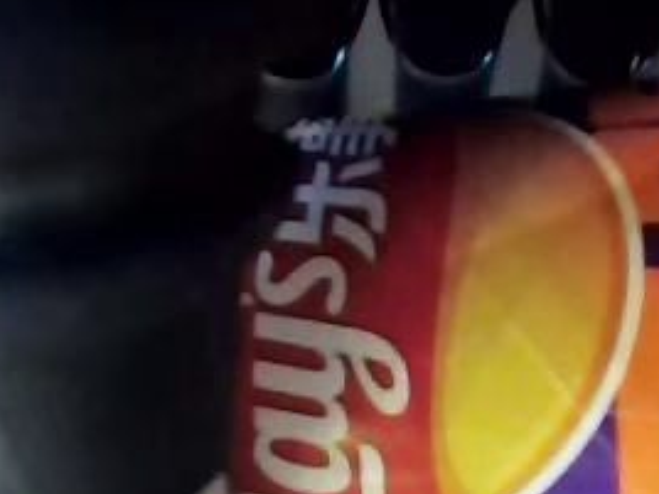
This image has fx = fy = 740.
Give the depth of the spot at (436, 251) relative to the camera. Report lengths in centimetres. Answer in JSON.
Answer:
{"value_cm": 8.0}
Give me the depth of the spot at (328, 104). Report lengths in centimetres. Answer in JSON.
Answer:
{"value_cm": 13.1}
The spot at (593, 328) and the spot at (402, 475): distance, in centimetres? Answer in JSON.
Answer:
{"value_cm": 2.4}
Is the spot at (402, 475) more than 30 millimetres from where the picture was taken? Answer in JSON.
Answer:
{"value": true}
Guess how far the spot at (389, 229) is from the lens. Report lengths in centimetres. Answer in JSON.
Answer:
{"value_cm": 8.1}
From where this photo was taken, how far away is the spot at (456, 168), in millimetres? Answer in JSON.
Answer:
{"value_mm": 85}
